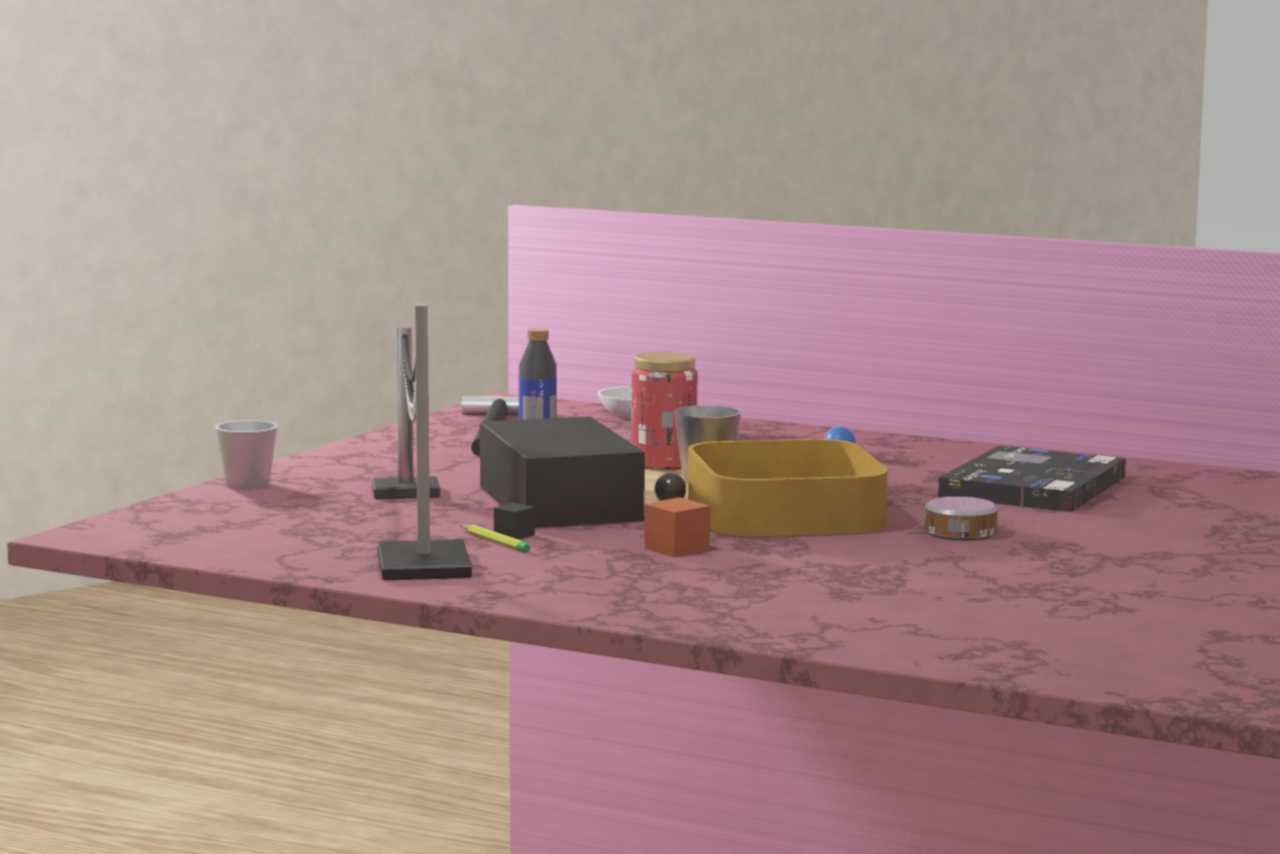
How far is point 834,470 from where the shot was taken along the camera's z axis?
3.118 meters

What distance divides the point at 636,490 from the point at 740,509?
140 millimetres

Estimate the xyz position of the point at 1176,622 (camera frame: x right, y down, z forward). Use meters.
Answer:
(0.548, 0.200, 2.547)

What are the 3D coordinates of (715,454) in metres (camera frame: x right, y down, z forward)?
(0.094, 0.034, 3.097)

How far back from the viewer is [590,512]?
294.3 centimetres

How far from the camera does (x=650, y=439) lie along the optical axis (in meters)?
3.237

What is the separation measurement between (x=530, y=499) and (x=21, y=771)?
1938mm

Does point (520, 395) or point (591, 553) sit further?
point (520, 395)

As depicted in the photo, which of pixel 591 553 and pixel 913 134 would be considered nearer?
pixel 591 553

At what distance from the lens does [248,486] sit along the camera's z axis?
3.124 m

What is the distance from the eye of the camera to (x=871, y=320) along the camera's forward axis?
3569mm

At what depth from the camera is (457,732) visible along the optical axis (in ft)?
15.541

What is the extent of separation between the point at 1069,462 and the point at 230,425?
42.22 inches

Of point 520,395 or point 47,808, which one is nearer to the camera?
point 520,395

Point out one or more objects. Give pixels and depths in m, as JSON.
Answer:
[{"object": "pencil", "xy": [497, 538], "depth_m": 2.851}]

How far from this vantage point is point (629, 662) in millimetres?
3849

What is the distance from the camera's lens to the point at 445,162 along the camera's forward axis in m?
6.228

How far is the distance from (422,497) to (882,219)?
15.167 ft
